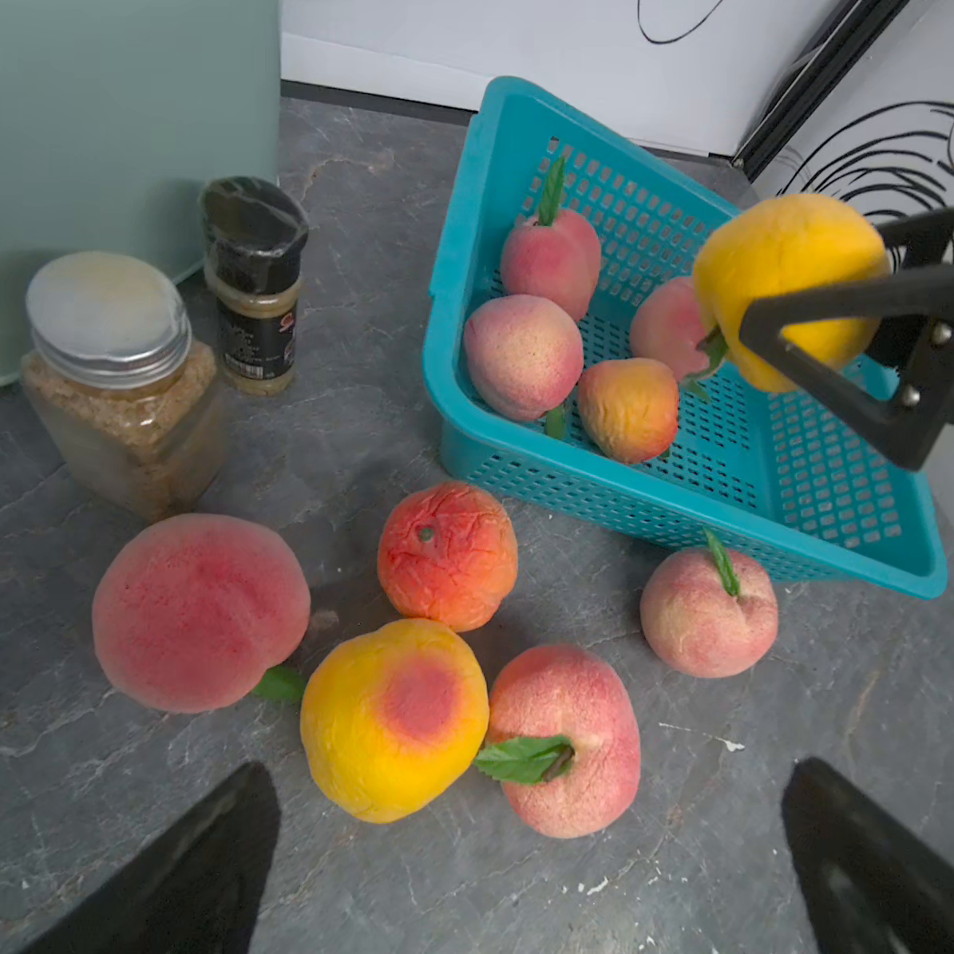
Prompt: If the end effector should aim straight at the toaster seen at (17,163), what in-plane move is needed (mm)? Format: JSON Positive means right and up.
Response: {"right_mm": -178, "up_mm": 96}

Prompt: If the end effector should aim straight at the jar seen at (115,370), what in-plane move is needed (mm)? Format: JSON Positive means right and up.
Response: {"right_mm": -133, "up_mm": 40}

Prompt: What is the depth value of the toaster seen at (17,163) (mm)? Format: JSON
Response: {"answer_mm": 187}

